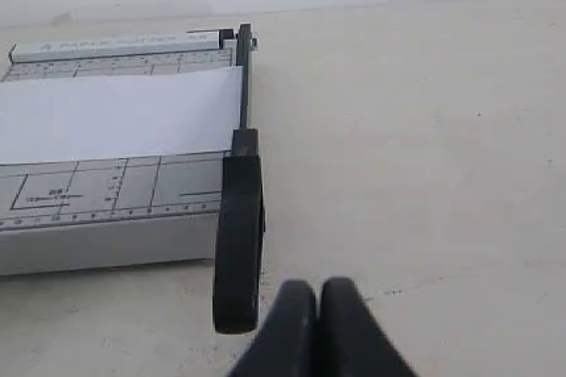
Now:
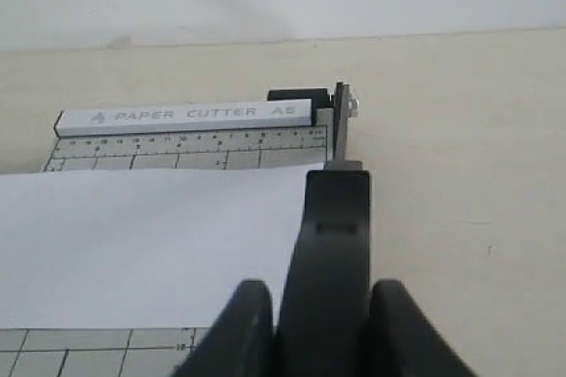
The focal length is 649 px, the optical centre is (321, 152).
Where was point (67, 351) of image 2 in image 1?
[27, 175]
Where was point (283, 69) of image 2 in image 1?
[200, 31]
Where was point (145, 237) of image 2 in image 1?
[87, 114]
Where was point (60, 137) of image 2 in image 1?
[14, 63]
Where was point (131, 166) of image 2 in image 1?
[74, 75]
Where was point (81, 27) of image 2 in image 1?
[27, 2]
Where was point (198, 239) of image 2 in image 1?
[129, 113]
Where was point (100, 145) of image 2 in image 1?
[48, 66]
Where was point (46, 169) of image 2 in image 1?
[3, 80]
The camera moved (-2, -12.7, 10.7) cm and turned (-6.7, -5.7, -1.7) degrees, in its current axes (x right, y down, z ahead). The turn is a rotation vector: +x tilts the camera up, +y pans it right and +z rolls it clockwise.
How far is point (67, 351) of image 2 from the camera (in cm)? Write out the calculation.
In image 1: (27, 175)
Lens distortion: small
Without the rotation = (27, 175) rotated by (6.7, 5.7, 1.7) degrees = (101, 92)
Parallax in y = 92 - 351 = -259 px
Pixels from centre = 92 - 152 = -60 px
Depth = (focal length · move down - pixels from centre · move ahead) / parallax = (649 · (-12.7) - (-60) · 10.7) / (-259) = (-8242.3 - (-642)) / (-259) = -7600.3 / (-259) = 29.3 cm
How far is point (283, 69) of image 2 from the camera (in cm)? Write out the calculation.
In image 1: (200, 31)
Lens distortion: small
Without the rotation = (200, 31) rotated by (6.7, 5.7, 1.7) degrees = (268, -50)
Parallax in y = -50 - 69 = -119 px
Pixels from centre = -50 - 152 = -202 px
Depth = (focal length · move down - pixels from centre · move ahead) / parallax = (649 · (-12.7) - (-202) · 10.7) / (-119) = (-8242.3 - (-2161.4)) / (-119) = -6080.9 / (-119) = 51.1 cm
